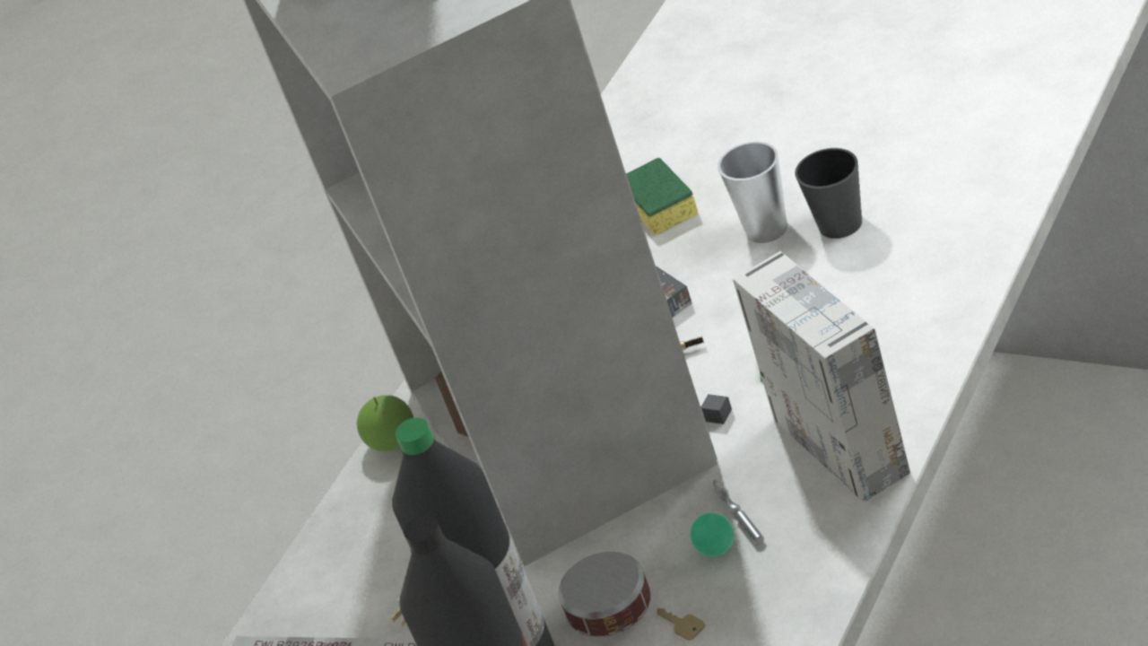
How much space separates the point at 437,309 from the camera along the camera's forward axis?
83.22 inches

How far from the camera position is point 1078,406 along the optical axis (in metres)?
3.623

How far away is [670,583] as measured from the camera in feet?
7.383

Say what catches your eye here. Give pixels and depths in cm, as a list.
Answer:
- sponge (661, 196): 266.1 cm

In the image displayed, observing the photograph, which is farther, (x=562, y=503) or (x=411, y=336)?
(x=411, y=336)

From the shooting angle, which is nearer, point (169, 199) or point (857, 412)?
point (857, 412)

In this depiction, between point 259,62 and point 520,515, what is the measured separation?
9.672 feet

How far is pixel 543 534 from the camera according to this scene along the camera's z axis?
90.91 inches

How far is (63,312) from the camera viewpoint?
14.930ft

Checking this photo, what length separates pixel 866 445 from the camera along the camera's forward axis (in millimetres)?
2225

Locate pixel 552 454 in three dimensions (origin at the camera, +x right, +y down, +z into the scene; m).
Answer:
(-0.020, 0.127, 2.260)

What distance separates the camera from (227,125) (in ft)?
16.096

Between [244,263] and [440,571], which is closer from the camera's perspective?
[440,571]

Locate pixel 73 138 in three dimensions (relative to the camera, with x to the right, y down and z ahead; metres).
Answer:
(-1.079, -0.398, 5.032)

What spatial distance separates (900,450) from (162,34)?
3354mm

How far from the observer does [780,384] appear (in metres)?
2.300

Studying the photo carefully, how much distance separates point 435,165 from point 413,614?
1.276 ft

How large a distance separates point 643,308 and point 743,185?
37.4 centimetres
